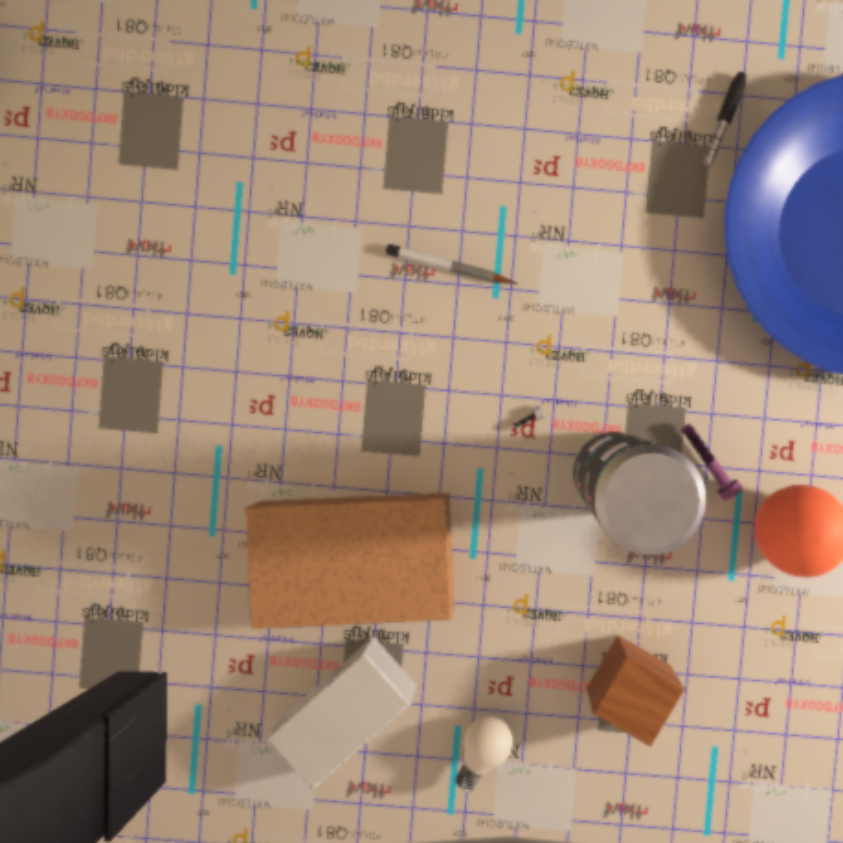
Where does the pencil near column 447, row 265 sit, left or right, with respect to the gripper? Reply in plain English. From the hand's current position, the pencil near column 447, row 265 is to the left.
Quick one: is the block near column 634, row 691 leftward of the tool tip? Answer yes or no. No.
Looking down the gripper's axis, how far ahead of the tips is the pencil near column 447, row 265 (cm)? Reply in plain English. In the gripper's forward direction, the gap from the tips to the pencil near column 447, row 265 measures 35.1 cm.
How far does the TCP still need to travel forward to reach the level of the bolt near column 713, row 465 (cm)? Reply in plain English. Only counting the approach direction, the bolt near column 713, row 465 is forward of the fingertip plane by 34.8 cm.
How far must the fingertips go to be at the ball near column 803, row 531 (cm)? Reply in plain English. The gap from the gripper tips to the ball near column 803, row 531 is around 34.9 cm.
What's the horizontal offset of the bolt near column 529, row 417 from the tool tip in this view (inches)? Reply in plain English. The TCP must translate sideways to align with the bolt near column 529, row 417, by 0.4 in to the right.
